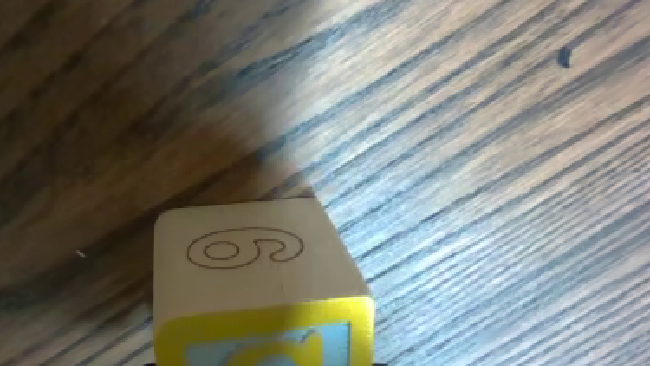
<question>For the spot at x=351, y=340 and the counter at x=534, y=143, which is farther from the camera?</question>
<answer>counter at x=534, y=143</answer>
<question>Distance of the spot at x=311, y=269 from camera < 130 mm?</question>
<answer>yes</answer>
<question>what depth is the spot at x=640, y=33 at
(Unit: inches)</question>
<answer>4.2</answer>
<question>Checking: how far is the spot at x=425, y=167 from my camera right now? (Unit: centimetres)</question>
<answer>10.6</answer>
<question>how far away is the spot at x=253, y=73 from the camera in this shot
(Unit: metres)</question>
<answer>0.090</answer>
